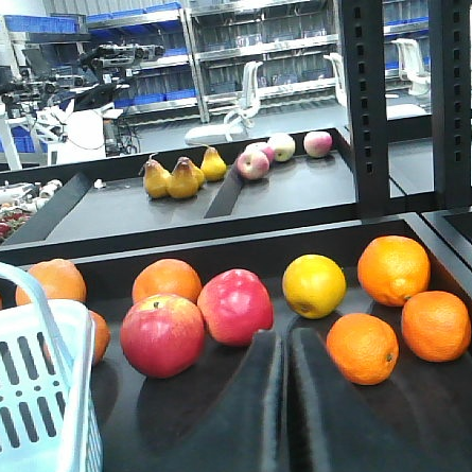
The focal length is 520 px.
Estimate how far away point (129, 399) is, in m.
0.57
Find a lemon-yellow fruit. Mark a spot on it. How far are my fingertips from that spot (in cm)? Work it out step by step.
Where the fingertips would meet: at (286, 371), depth: about 12.0 cm
Lemon-yellow fruit: at (315, 284), depth: about 64.3 cm
Ahead = object depth - fingertip depth = 64.3 - 12.0 = 52.3 cm
Right of the fingertips: about 3.6 cm
Down from the fingertips: about 2.4 cm
Distance = sqrt(ahead^2 + right^2 + down^2) = sqrt(52.3^2 + 3.6^2 + 2.4^2) = 52.5 cm
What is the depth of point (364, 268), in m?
0.67
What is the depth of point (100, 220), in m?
1.21
